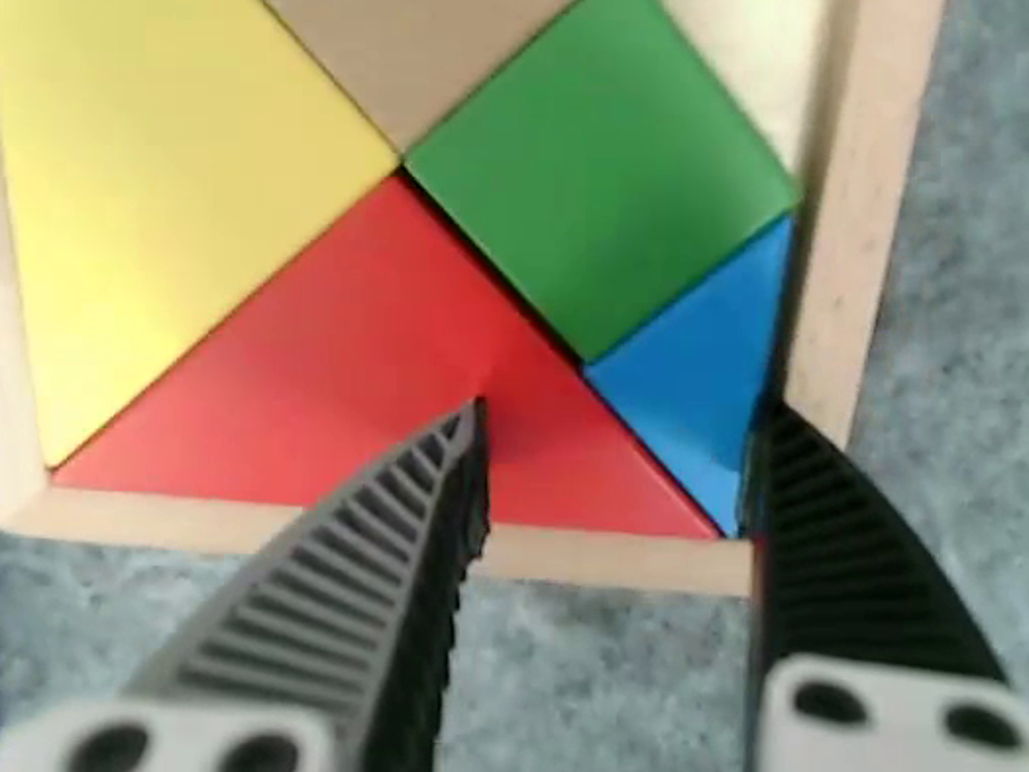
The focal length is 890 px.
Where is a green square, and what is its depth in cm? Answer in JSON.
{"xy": [597, 185], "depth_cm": 10.0}
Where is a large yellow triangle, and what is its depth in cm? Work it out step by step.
Pixel: (142, 164)
Endpoints: (2, 148), (349, 101)
Apparent span = √((349 - 2)² + (148 - 101)²) = 350 px
True span ≈ 4.0 cm
Depth = focal length × true span / apparent span = 890 × 4.0 / 350 = 10.2 cm
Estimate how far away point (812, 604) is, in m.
0.09
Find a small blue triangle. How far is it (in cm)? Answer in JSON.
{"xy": [692, 370], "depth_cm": 10.9}
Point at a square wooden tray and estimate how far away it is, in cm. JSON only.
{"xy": [878, 164], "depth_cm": 10.0}
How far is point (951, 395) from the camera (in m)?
0.12
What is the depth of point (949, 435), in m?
0.12
